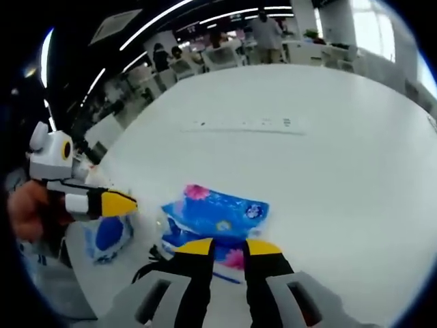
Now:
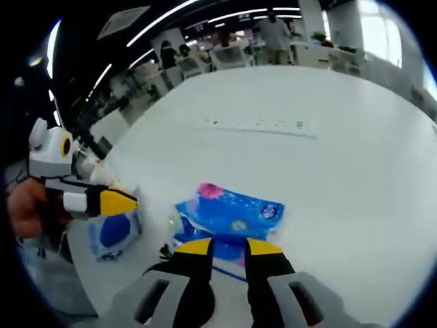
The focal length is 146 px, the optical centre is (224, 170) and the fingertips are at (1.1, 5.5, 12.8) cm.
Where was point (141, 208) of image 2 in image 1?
[135, 211]
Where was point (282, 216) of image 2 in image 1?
[266, 215]
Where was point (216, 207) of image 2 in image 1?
[202, 208]
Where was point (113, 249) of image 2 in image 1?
[107, 252]
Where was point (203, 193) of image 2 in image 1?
[189, 194]
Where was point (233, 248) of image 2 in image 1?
[221, 249]
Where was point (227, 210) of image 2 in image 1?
[212, 211]
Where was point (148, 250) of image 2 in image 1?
[139, 252]
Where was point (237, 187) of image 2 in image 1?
[224, 187]
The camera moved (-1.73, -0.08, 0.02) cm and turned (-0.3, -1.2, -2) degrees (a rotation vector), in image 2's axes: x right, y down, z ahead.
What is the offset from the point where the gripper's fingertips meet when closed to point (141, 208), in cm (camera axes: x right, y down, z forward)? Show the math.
Same point in image 1: (135, 211)
Lens distortion: too large to triangulate
Depth ≈ 24.9 cm
Right of the camera ≈ -16.6 cm
Down from the camera ≈ 7.5 cm
Offset = (right, down, depth) - fingertips = (-16.6, 7.5, 24.9) - (1.1, 5.5, 12.8) = (-17.7, 2.0, 12.1) cm
Would closing now pinch that exact spot? no
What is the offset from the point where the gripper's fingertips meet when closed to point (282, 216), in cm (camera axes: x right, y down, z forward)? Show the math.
Same point in image 1: (266, 215)
Lens distortion: too large to triangulate
Depth ≈ 16.2 cm
Right of the camera ≈ 7.0 cm
Down from the camera ≈ 5.5 cm
Offset = (right, down, depth) - fingertips = (7.0, 5.5, 16.2) - (1.1, 5.5, 12.8) = (5.9, 0.0, 3.4) cm
Would closing now pinch that exact spot? no
